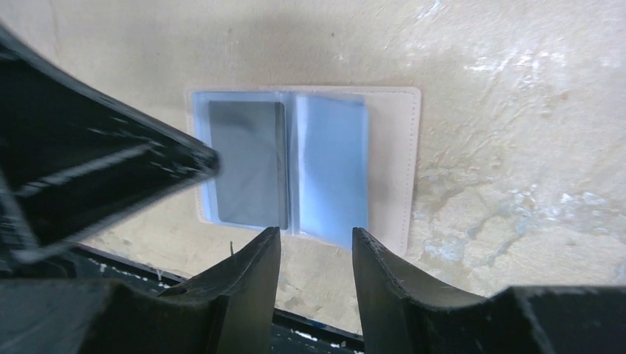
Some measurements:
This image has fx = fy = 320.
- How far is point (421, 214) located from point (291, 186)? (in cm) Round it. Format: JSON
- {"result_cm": 9}
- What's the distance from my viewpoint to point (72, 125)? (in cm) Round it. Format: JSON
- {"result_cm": 11}
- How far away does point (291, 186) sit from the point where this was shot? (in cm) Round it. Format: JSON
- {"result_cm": 22}
